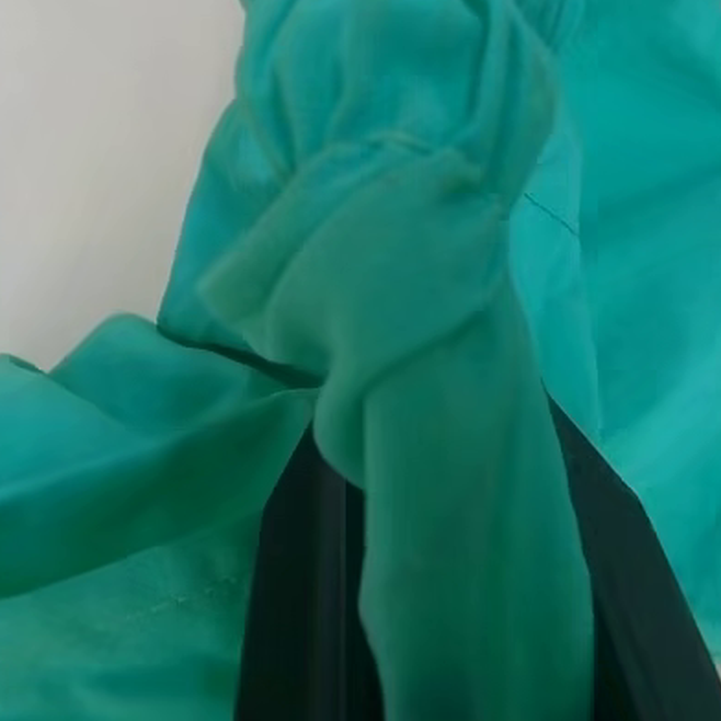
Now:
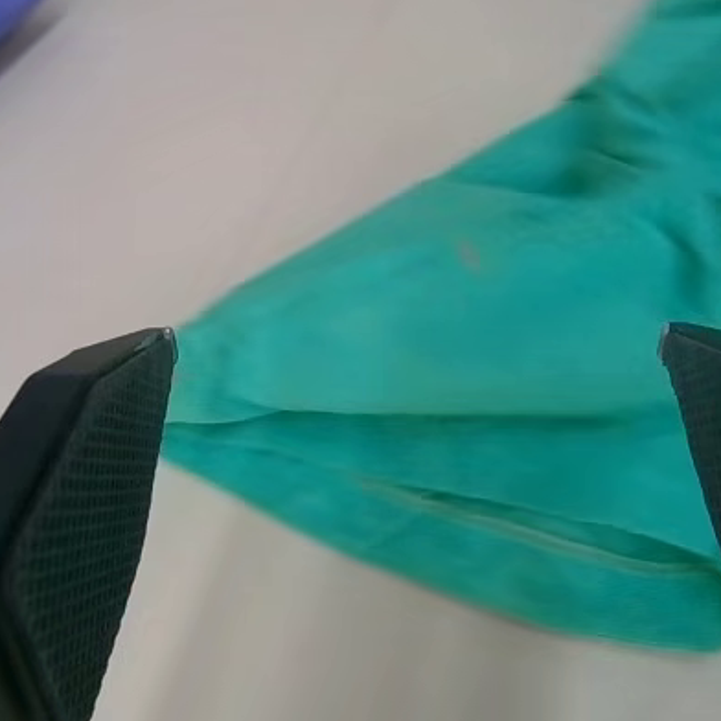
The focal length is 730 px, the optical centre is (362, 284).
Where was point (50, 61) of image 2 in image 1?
out of view
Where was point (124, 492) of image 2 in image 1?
on the gripper
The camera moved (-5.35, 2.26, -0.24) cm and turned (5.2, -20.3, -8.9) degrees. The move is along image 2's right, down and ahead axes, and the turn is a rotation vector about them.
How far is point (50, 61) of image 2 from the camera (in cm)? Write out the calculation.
Match in image 1: out of view, so can't triangulate
Depth ≈ 42.4 cm
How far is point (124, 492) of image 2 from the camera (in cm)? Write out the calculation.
Match in image 1: it moves with the camera, so can't triangulate
Depth ≈ 8.2 cm
